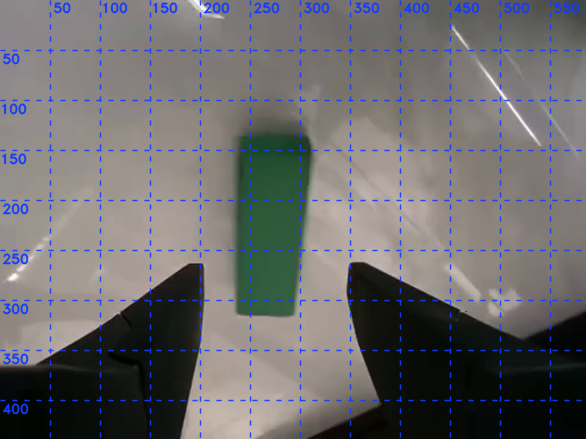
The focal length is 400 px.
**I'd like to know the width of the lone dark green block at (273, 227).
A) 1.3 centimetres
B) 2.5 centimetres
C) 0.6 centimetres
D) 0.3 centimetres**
B

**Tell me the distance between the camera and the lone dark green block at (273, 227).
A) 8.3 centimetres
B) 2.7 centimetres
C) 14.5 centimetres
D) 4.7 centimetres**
C

